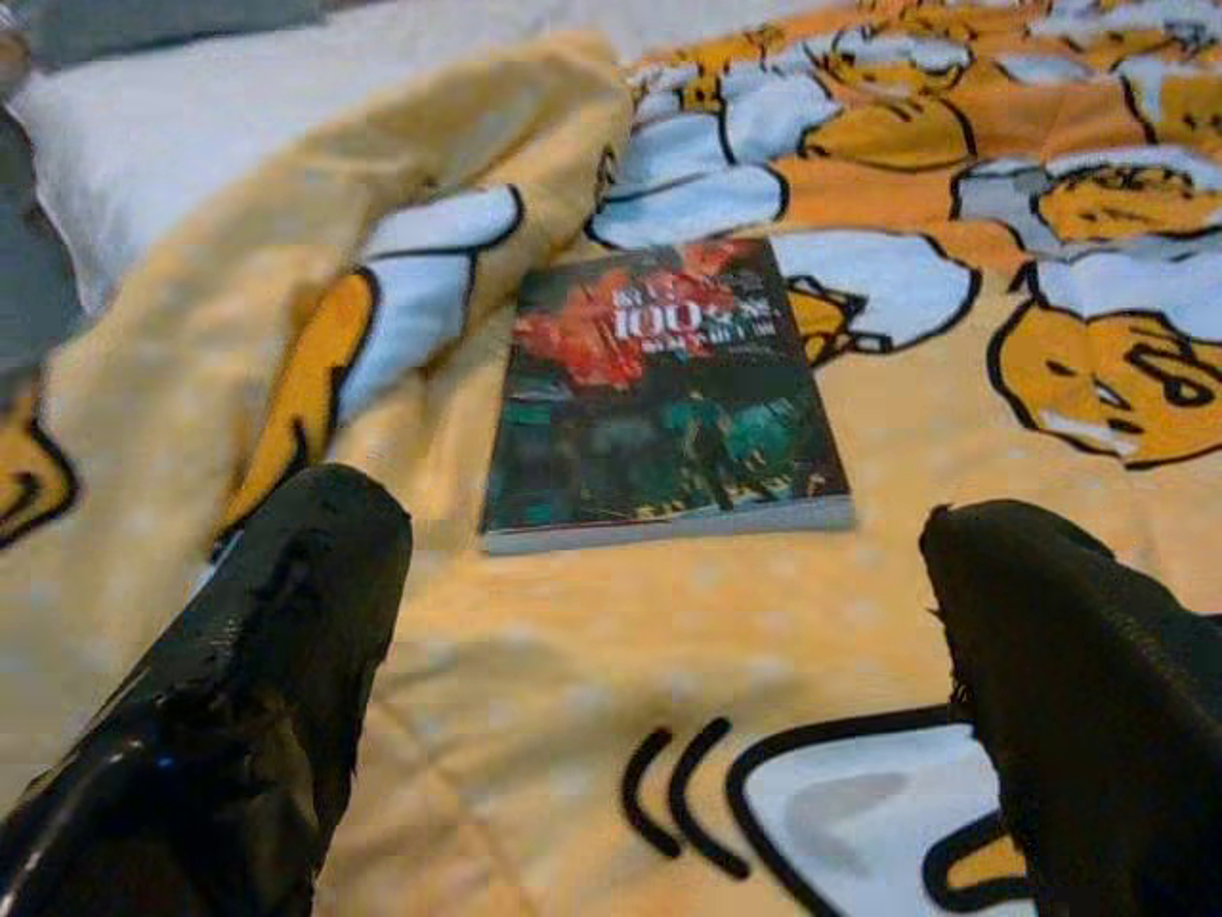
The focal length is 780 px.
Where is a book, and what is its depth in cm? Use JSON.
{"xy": [663, 415], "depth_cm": 32.9}
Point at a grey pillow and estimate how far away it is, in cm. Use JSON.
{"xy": [69, 33], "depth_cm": 105.5}
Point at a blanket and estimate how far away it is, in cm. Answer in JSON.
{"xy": [694, 726], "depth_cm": 22.6}
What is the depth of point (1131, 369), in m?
0.339
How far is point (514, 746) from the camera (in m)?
0.231
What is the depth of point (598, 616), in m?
0.257
